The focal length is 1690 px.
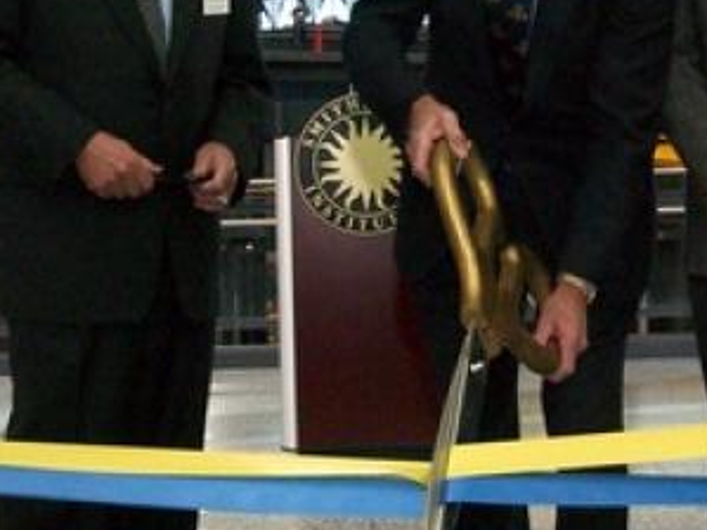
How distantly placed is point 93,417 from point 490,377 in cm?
60

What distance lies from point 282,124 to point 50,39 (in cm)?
824

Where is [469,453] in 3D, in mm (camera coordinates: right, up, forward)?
(121, -194, 1753)

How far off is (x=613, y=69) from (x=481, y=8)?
0.21 m

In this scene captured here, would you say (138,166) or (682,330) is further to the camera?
(682,330)

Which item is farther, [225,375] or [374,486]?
[225,375]

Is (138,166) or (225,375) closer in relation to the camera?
(138,166)

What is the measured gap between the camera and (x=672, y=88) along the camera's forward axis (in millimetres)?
2448

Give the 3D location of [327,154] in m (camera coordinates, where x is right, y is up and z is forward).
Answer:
(-0.08, 0.35, 5.38)

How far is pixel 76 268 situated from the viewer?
8.28ft

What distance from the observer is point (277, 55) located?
10605 millimetres

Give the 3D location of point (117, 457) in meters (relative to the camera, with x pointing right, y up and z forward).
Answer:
(-0.26, -0.21, 1.90)

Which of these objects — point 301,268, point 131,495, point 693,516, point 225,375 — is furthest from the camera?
point 225,375

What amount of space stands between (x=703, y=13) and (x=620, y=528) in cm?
77

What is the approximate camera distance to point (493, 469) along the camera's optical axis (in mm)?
1748

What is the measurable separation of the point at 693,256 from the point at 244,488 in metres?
1.01

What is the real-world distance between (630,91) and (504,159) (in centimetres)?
21

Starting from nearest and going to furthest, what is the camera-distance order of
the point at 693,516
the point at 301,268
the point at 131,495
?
the point at 131,495, the point at 693,516, the point at 301,268

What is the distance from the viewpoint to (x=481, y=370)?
216 centimetres

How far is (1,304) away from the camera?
8.36 feet

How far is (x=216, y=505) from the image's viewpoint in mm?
1685

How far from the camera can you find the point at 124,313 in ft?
8.32

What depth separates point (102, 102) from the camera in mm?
2553
